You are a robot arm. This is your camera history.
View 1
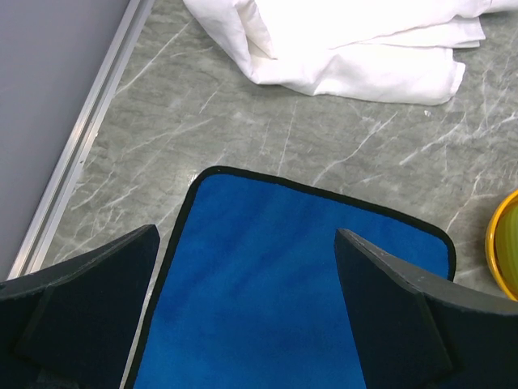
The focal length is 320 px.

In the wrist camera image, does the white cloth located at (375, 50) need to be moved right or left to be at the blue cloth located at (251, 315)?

Left

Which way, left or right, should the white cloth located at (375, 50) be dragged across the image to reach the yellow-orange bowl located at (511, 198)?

Right

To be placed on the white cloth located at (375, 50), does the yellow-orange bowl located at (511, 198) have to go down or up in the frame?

Up

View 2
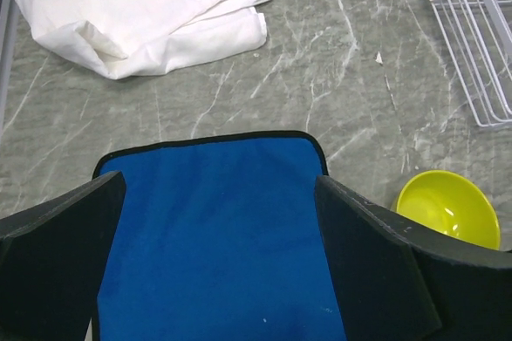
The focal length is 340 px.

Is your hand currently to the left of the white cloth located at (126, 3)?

Nope

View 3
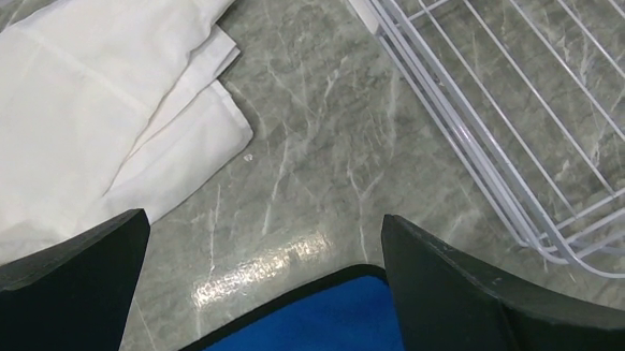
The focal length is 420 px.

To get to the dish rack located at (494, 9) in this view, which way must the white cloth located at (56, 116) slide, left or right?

Right

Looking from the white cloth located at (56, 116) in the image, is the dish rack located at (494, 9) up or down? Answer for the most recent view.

Up

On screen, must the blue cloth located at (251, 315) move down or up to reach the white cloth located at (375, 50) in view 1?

Up

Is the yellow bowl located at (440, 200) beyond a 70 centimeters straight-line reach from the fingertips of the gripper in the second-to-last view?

Nope

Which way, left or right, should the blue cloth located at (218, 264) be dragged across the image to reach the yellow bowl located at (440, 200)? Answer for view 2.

Right

